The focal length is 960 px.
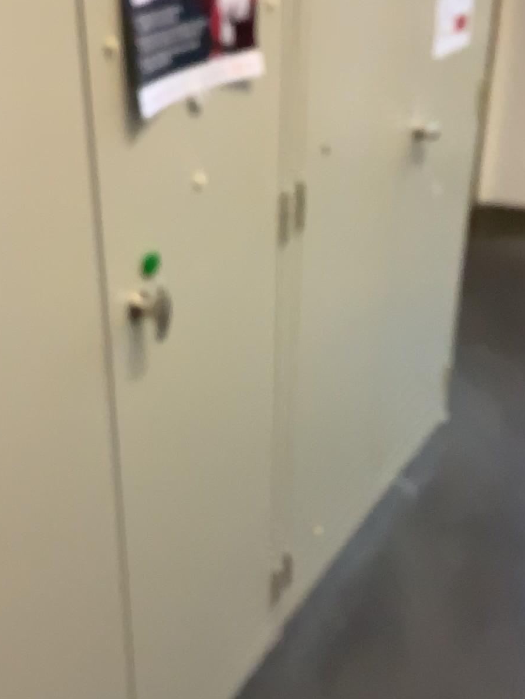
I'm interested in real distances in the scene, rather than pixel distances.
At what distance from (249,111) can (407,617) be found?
3.94 ft

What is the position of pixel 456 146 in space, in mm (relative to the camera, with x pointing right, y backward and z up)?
(476, -2343, 498)

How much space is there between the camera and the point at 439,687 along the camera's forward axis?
75.6 inches

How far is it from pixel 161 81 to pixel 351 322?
0.87m

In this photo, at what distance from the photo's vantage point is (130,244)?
121 cm

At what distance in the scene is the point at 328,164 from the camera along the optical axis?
1.71 m

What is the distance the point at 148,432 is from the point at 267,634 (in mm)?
764

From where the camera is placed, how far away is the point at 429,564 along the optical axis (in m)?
2.24

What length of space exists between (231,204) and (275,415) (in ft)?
1.60

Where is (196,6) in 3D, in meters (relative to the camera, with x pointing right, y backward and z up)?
(-0.08, -1.24, 0.44)

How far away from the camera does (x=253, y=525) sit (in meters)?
1.83

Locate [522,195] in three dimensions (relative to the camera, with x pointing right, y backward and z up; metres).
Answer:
(1.21, -4.45, 0.72)

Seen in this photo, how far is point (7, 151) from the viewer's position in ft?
3.26

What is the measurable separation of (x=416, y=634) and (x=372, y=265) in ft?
2.59

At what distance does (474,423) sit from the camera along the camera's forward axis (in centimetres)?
279

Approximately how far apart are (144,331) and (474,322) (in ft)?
7.35

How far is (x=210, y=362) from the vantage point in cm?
148

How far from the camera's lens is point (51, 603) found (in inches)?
50.1
